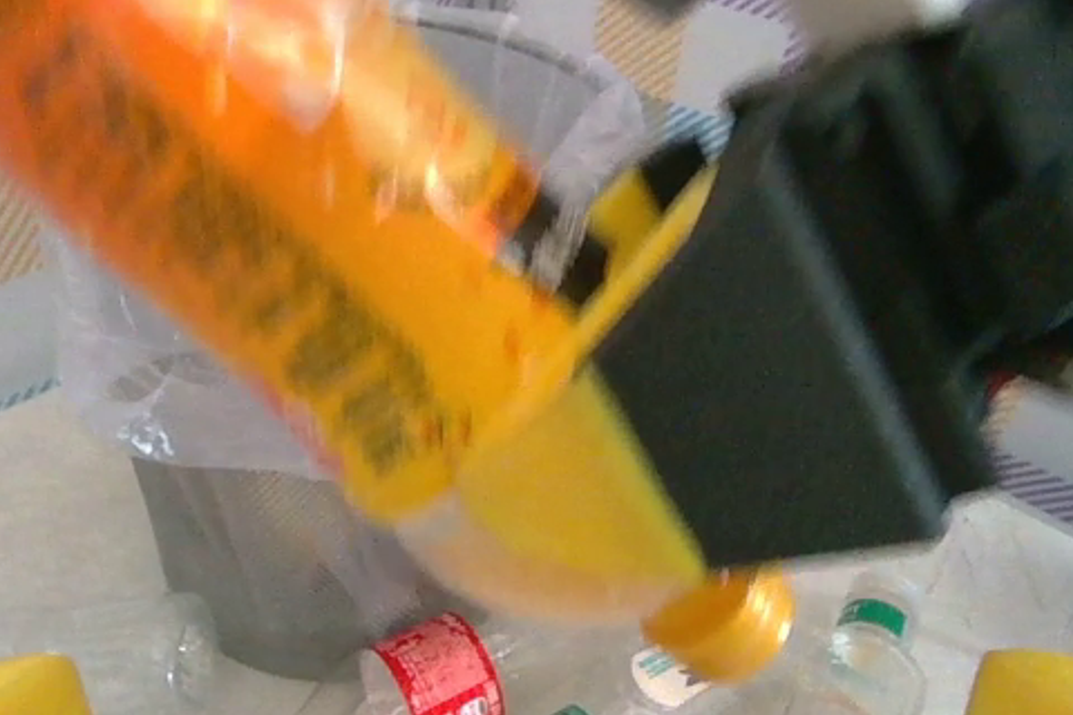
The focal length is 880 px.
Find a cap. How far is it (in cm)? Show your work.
Pixel: (723, 628)
Opposite edges: (679, 658), (791, 592)
Span in pixels = √((791 − 679)² + (658 − 592)²) = 130 px
Actual span ≈ 2.7 cm
Distance from the camera = focal length × actual span ÷ span in pixels = 880 × 2.7 ÷ 130 = 18.3 cm
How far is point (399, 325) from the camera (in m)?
0.134
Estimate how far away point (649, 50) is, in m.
0.755
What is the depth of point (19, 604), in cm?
47.6
